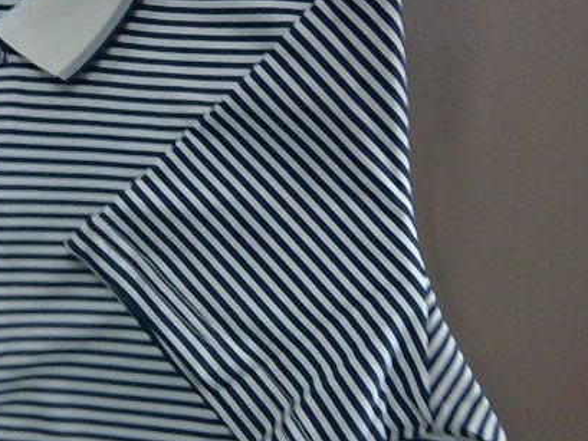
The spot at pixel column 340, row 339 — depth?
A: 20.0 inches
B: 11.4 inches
B

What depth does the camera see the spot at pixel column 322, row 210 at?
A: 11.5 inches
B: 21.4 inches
A

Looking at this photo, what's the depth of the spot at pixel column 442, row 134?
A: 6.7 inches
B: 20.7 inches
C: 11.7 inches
C

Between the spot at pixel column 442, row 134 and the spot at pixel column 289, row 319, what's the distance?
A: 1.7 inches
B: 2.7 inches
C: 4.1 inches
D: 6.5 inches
C

